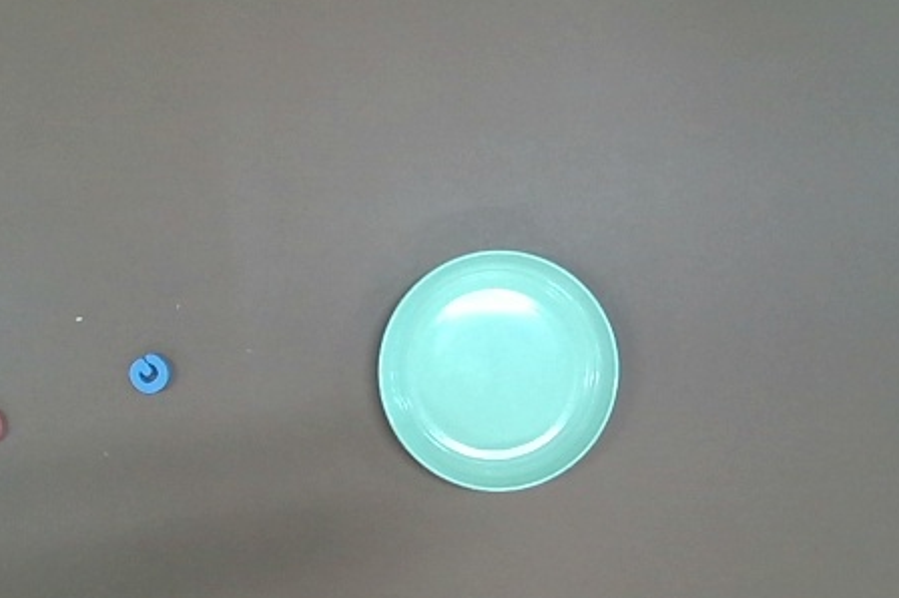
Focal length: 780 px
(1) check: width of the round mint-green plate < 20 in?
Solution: Yes.
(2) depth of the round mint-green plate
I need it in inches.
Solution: Approximately 25.8 in.
